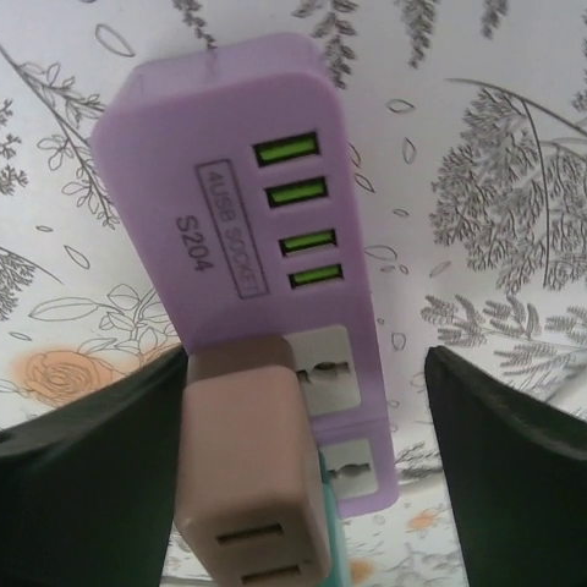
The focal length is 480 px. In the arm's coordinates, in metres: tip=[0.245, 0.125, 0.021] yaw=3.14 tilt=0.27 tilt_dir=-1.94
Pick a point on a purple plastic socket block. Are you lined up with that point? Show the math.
Purple plastic socket block: at (175, 137)
Where the gripper would land: (312, 353)
Error right in the image ≈ -0.027 m
Error up in the image ≈ 0.074 m
Image right, in the arm's axes = (cos(yaw), sin(yaw)) = (cos(3.14), sin(3.14)) = (-1.000, 0.002)
Image up, in the arm's axes = (-sin(yaw), cos(yaw)) = (-0.002, -1.000)
Move = error right × image right + error up × image up = -0.027 × (-1.000, 0.002) + 0.074 × (-0.002, -1.000) = (0.027, -0.074) m
Target = tip + move = (0.245, 0.125) + (0.027, -0.074) = (0.272, 0.051) m
Length of the move = √(0.027² + (-0.074)²) = 0.079 m
Lined up (within 0.02 m)? 0.079 ≥ 0.02, so no
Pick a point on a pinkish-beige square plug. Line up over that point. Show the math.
Pinkish-beige square plug: at (248, 514)
Where the gripper would land: (312, 353)
Error right in the image ≈ -0.017 m
Error up in the image ≈ 0.017 m (as if seen from straight overhead; perspective puts the point's pixel below the landing spot)
Image right, in the arm's axes = (cos(yaw), sin(yaw)) = (cos(3.14), sin(3.14)) = (-1.000, 0.002)
Image up, in the arm's axes = (-sin(yaw), cos(yaw)) = (-0.002, -1.000)
Move = error right × image right + error up × image up = -0.017 × (-1.000, 0.002) + 0.017 × (-0.002, -1.000) = (0.017, -0.017) m
Target = tip + move = (0.245, 0.125) + (0.017, -0.017) = (0.262, 0.108) m
Length of the move = √(0.017² + (-0.017)²) = 0.024 m
Lined up already (within 0.02 m)? 0.024 ≥ 0.02, so no
